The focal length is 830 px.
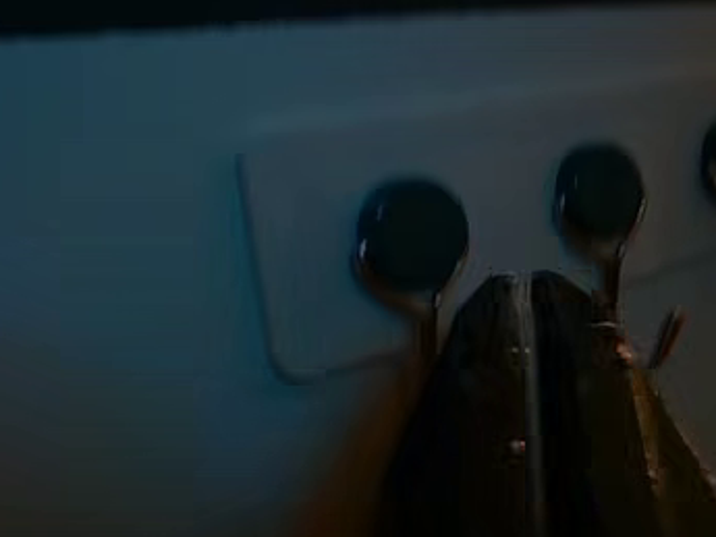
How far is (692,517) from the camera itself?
67mm

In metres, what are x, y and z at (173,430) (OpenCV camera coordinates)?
(-0.025, 0.022, 0.118)

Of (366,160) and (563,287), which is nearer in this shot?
(563,287)

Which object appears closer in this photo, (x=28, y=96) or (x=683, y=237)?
(x=28, y=96)

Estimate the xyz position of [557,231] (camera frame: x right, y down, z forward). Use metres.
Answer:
(0.036, -0.007, 0.147)

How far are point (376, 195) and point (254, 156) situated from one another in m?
0.020

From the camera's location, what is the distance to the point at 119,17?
11.6cm

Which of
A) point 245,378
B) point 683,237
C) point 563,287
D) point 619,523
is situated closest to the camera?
point 619,523

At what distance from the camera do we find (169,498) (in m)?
0.119

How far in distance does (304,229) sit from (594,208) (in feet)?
0.180

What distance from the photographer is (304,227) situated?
125 mm

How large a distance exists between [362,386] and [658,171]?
76 mm

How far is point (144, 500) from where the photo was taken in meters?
0.118

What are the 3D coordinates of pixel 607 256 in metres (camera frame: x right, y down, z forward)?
(0.046, -0.002, 0.149)

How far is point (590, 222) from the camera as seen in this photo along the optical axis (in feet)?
0.478

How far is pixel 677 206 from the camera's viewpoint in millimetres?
161

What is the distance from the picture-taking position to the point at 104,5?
0.115 m

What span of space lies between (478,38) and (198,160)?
0.180 feet

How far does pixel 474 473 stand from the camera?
2.88 inches

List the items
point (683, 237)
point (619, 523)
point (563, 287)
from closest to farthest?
point (619, 523), point (563, 287), point (683, 237)

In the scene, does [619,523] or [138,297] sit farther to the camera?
[138,297]

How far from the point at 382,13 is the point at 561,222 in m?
0.049

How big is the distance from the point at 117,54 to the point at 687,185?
111 millimetres
